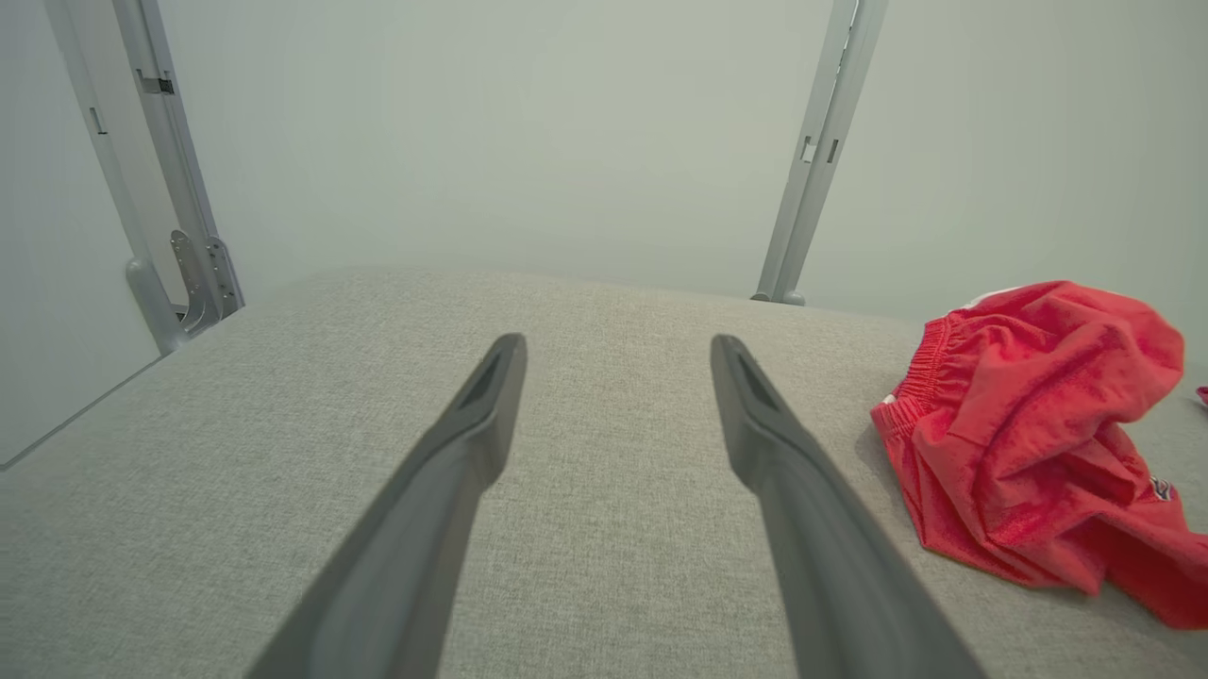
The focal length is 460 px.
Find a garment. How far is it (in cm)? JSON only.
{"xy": [1046, 364], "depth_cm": 20.6}
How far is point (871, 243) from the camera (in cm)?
77.5
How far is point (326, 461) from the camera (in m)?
0.247
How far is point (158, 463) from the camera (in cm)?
24.1
